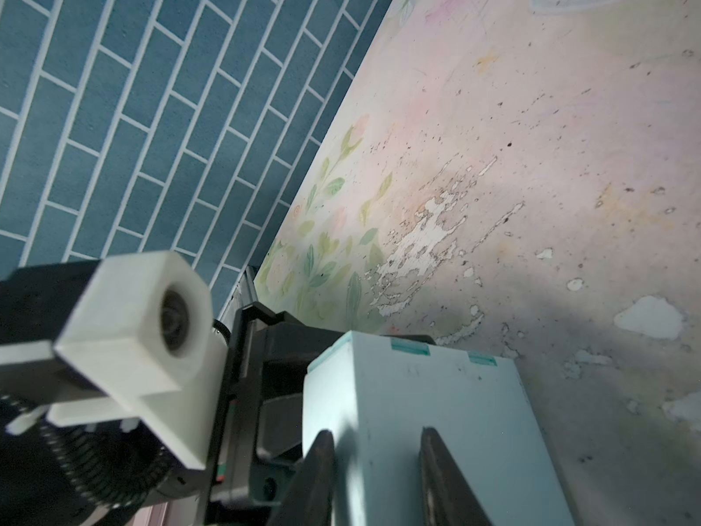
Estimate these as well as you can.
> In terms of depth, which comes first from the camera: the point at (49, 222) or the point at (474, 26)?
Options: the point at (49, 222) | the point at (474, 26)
the point at (474, 26)
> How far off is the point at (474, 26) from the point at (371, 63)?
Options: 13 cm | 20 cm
20 cm
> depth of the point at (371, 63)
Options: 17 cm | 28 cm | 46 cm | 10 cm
46 cm
